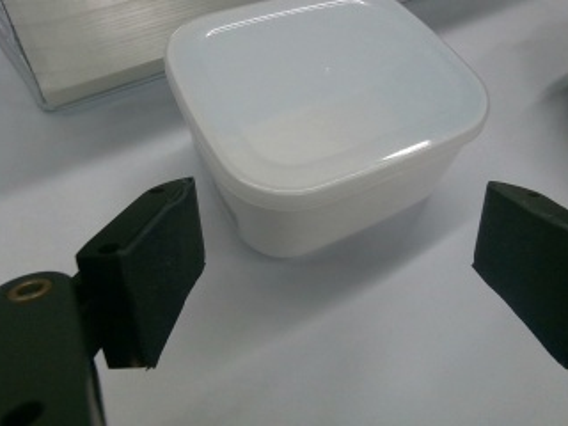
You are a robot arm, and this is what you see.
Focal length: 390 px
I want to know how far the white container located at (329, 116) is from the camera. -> 0.150 metres
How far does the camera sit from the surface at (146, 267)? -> 0.080 metres
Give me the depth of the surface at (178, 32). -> 0.171 metres
